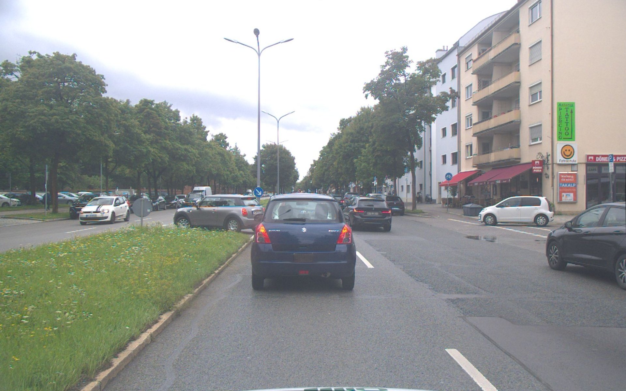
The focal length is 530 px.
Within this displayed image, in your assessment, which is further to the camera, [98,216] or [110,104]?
[110,104]

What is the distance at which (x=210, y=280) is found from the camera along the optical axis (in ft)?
28.9

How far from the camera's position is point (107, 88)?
38.6 m

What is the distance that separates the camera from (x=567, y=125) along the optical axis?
34.2m

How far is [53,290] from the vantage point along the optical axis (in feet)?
22.4

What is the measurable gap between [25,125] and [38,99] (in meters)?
2.49

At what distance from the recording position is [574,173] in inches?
1342

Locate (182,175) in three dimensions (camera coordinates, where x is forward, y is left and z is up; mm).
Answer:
(72814, 18811, 2287)

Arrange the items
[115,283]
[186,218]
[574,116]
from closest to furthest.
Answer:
[115,283], [186,218], [574,116]

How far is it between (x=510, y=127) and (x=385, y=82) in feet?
36.3

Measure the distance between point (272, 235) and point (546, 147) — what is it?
32.0 meters

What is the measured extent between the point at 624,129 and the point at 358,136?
3456 centimetres

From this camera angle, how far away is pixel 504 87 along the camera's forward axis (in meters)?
41.3

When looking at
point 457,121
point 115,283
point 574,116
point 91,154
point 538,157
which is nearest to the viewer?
point 115,283

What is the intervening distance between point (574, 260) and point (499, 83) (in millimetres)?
34295

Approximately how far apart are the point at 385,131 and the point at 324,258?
106 ft

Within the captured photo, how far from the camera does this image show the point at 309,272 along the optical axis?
8.07m

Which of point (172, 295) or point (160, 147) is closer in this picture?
point (172, 295)

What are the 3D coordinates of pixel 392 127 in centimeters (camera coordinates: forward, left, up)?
(4109, -576, 481)

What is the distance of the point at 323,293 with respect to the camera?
8163mm

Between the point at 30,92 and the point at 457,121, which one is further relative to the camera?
the point at 457,121

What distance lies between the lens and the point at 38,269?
8.67 meters

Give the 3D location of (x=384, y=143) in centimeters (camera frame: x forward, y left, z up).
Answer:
(4144, -525, 366)
